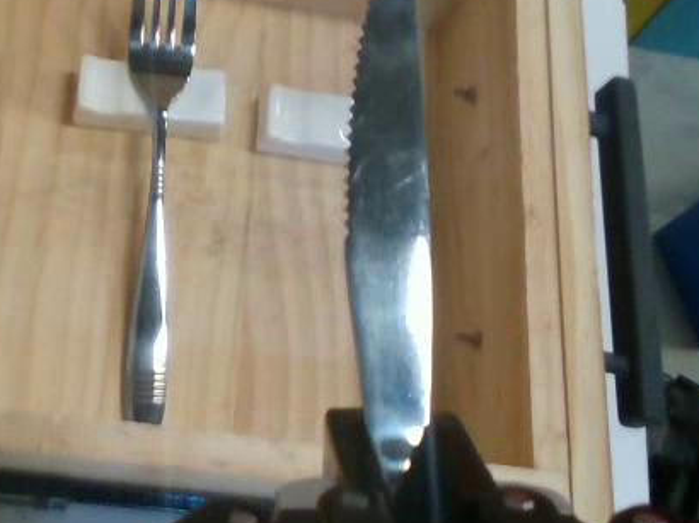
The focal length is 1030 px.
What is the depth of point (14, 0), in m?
0.532
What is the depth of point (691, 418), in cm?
82.9
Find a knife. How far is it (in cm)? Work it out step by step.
Location: (389, 285)
Edge pixels: (348, 207), (428, 204)
Size in pixels = √((428 - 348)² + (207 - 204)²) = 80 px
Actual size ≈ 1.3 cm
Distance from the camera = focal length · actual size / size in pixels = 1030 · 1.3 / 80 = 16.7 cm
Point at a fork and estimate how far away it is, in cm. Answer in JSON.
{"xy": [159, 62], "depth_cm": 50.6}
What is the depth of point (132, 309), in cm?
48.2
